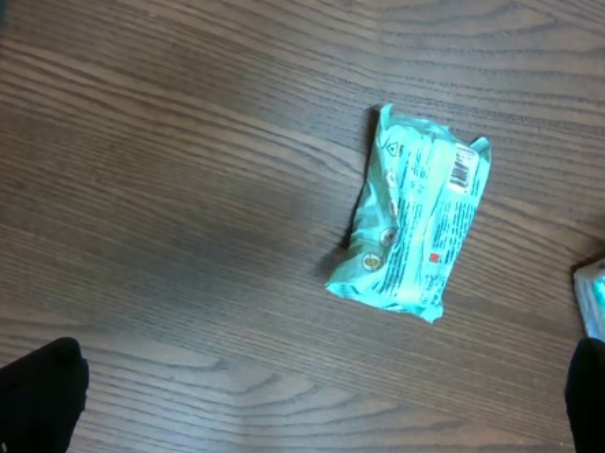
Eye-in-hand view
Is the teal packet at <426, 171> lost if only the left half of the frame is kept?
yes
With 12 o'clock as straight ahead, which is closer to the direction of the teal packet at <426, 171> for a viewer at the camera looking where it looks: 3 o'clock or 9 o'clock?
3 o'clock
